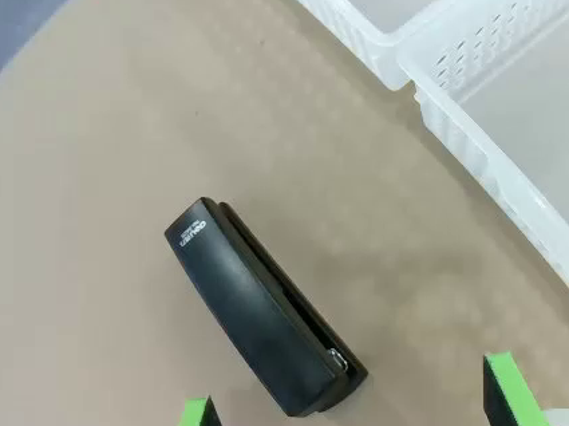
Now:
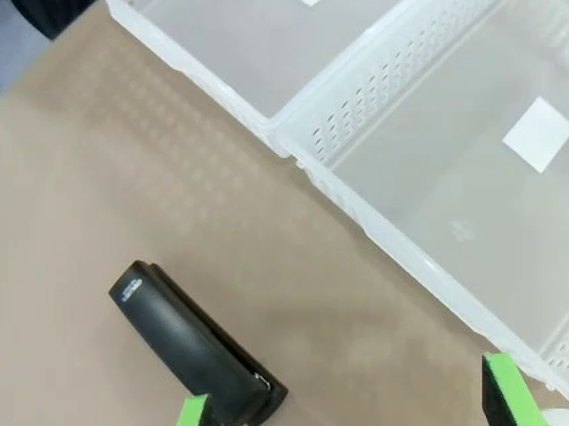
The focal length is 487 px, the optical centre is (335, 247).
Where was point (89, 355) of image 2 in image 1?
[136, 302]
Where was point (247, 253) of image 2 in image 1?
[338, 201]
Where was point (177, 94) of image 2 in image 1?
[269, 8]
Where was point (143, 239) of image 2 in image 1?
[216, 172]
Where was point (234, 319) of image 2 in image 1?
[315, 279]
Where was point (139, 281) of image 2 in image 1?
[203, 224]
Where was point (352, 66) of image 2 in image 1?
out of view
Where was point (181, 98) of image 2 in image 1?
[273, 12]
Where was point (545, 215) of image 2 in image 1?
out of view
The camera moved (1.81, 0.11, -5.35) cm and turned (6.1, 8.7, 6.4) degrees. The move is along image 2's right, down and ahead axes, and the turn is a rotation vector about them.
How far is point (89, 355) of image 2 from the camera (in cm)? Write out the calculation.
Same point in image 1: (136, 302)
Lens distortion: too large to triangulate
Depth by eye ~ 29.2 cm
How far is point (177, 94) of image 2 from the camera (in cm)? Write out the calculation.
Same point in image 1: (269, 8)
Lens distortion: too large to triangulate
Depth by eye ~ 32.9 cm
